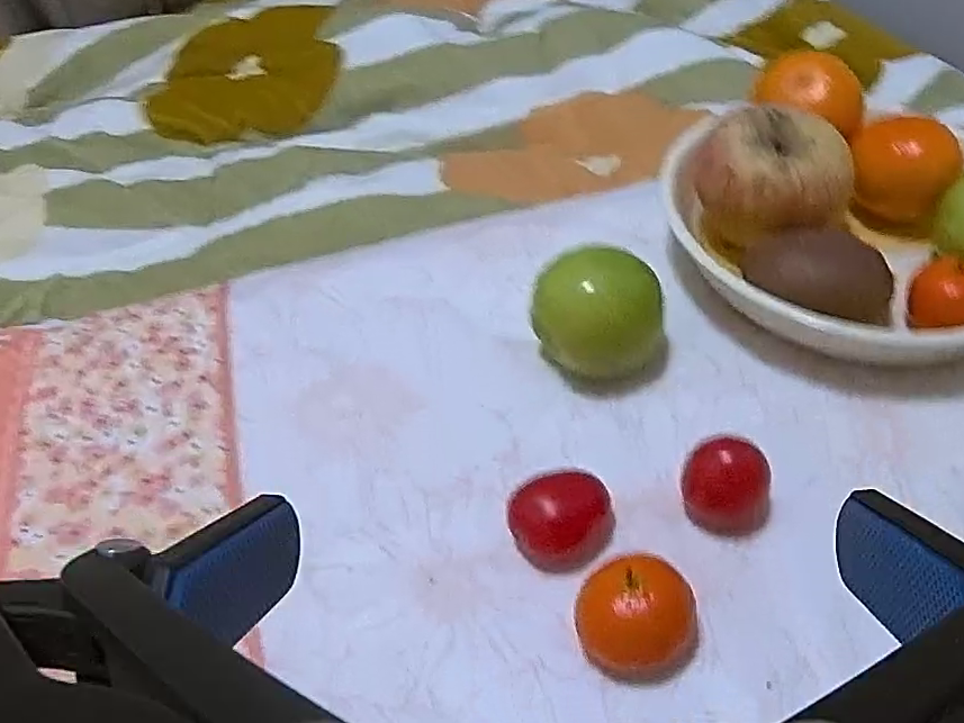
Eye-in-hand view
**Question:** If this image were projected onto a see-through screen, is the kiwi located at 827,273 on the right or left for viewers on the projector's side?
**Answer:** right

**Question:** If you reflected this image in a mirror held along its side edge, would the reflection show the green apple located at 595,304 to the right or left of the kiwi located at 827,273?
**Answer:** right

